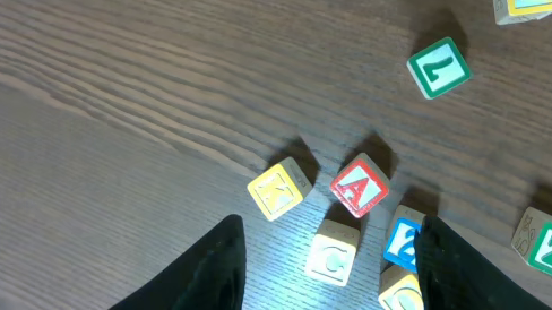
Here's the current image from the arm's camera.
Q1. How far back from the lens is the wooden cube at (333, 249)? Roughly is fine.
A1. The depth is 0.24 metres.

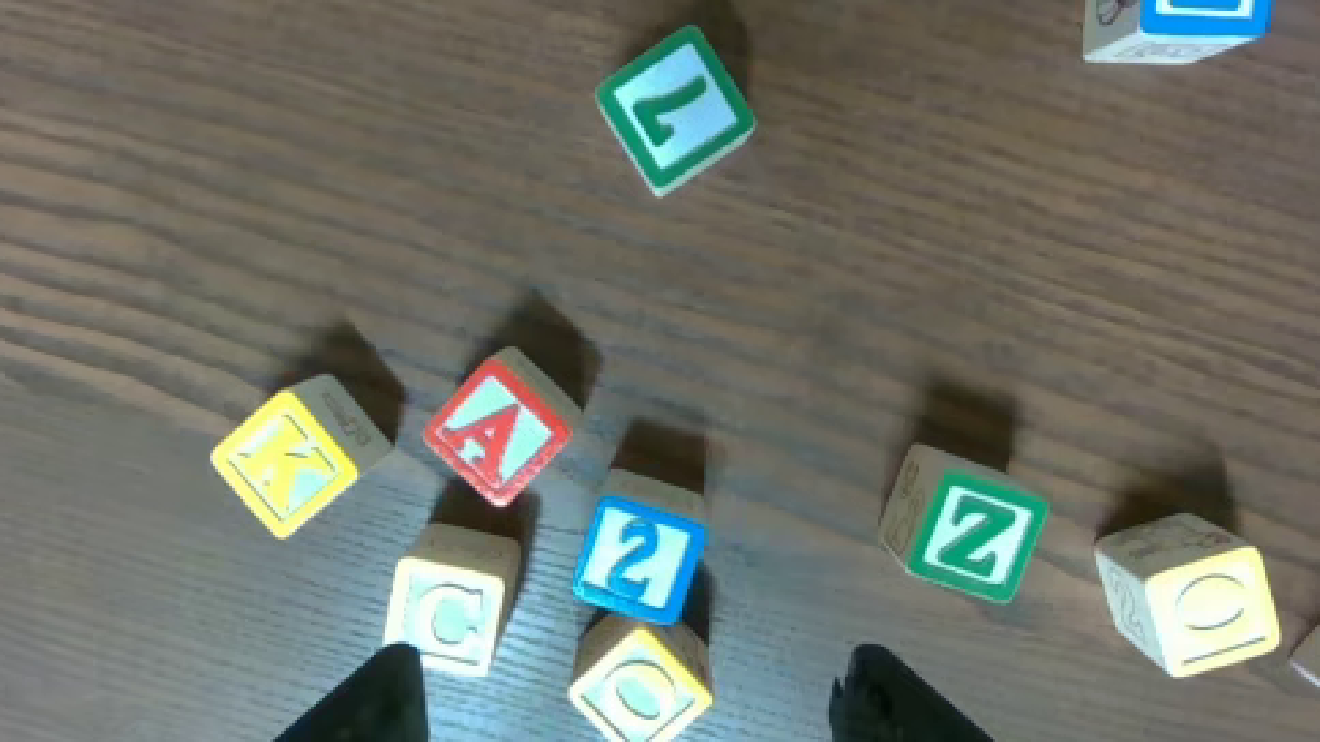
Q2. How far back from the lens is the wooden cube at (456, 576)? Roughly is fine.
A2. The depth is 0.24 metres.

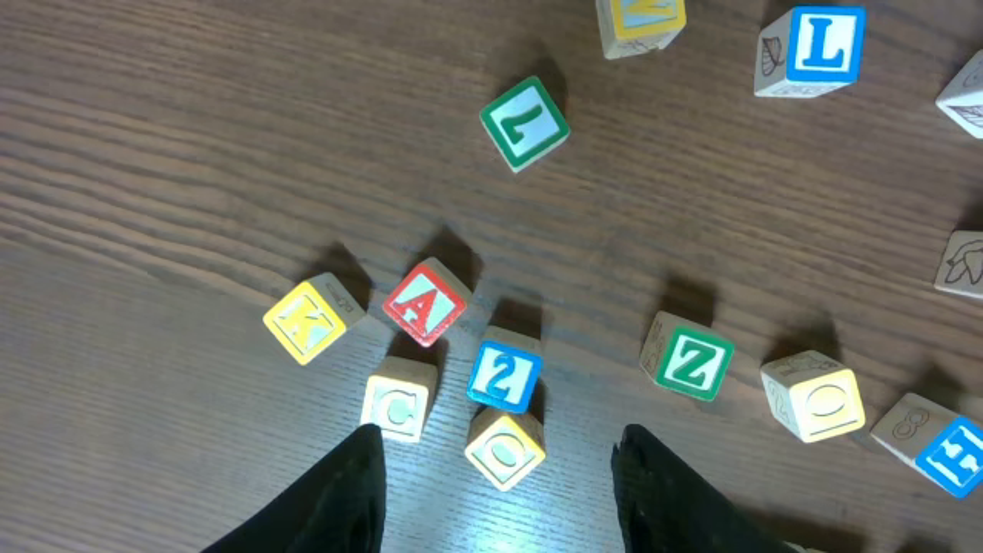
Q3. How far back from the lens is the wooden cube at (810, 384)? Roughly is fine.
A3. The depth is 0.23 metres.

